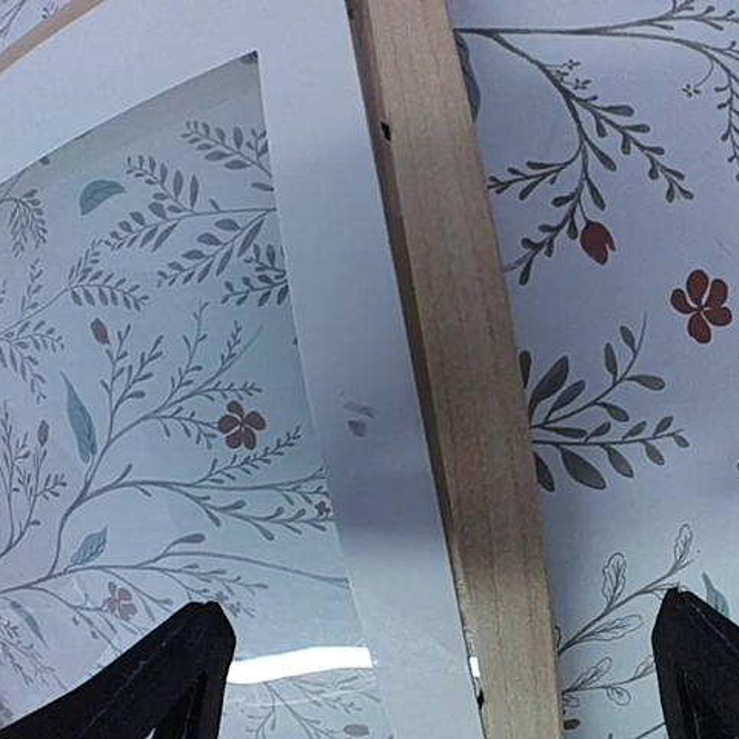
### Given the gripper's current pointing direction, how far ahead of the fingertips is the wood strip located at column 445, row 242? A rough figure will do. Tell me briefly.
About 4 centimeters along the axis.

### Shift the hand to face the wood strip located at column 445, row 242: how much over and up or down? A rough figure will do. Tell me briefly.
Just 0 centimeters right and 7 centimeters up.

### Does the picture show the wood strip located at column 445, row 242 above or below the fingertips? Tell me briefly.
The wood strip located at column 445, row 242 appears above the fingertips in the picture.

